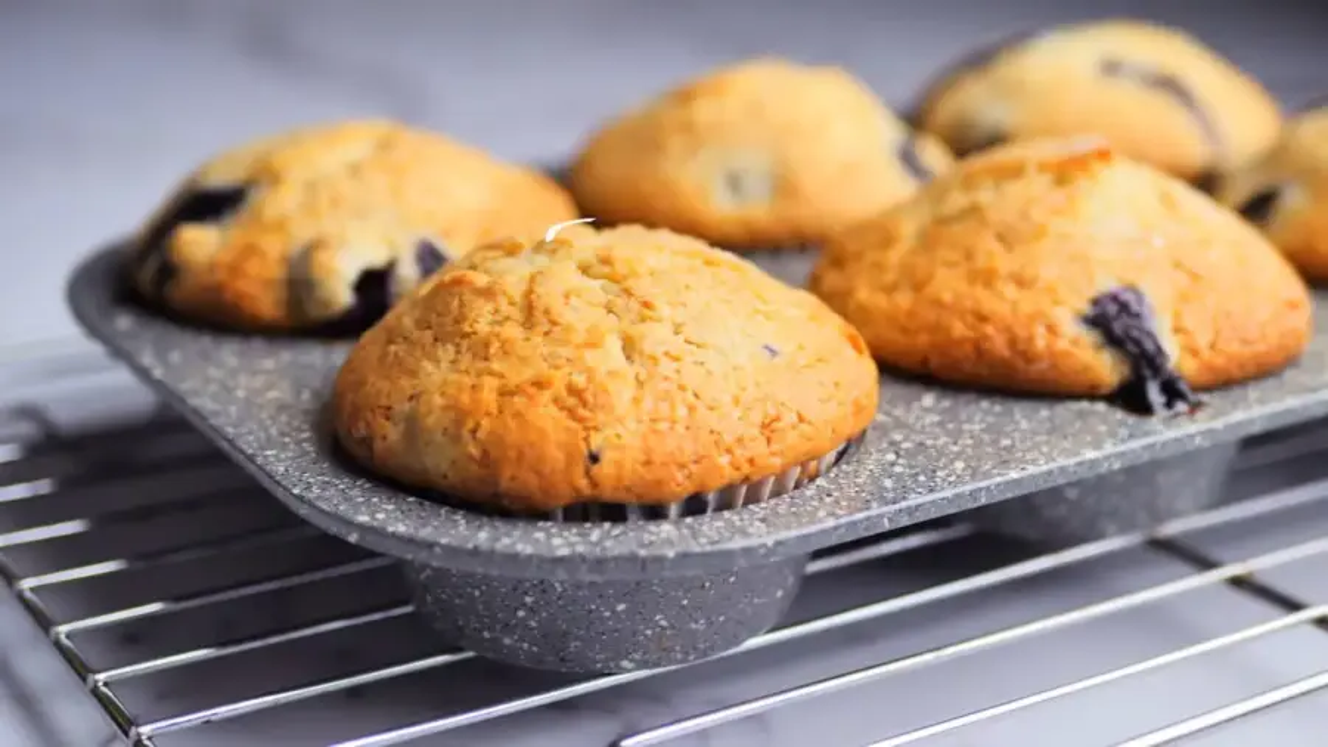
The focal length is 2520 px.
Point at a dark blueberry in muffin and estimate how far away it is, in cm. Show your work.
Position in the image: (1166, 89)
Endpoints: (1108, 58), (1221, 138)
Apparent span = sqrt((1221 - 1108)^2 + (138 - 58)^2) = 138 px
Physical span: about 2.8 cm
Distance = focal length * physical span / apparent span = 2520 * 2.8 / 138 = 51.1 cm
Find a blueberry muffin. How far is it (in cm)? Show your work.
Position in the image: (602, 377)
Endpoints: (337, 386), (877, 372)
Apparent span = sqrt((877 - 337)^2 + (386 - 372)^2) = 540 px
Physical span: about 7.6 cm
Distance = focal length * physical span / apparent span = 2520 * 7.6 / 540 = 35.5 cm
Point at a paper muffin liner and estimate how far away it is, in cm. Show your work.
Position in the image: (709, 498)
Endpoints: (537, 515), (862, 439)
Apparent span = sqrt((862 - 537)^2 + (515 - 439)^2) = 334 px
Physical span: about 4.7 cm
Distance = focal length * physical span / apparent span = 2520 * 4.7 / 334 = 35.5 cm
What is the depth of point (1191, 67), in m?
0.517
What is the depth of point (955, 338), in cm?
39.4
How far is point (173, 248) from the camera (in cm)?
43.0
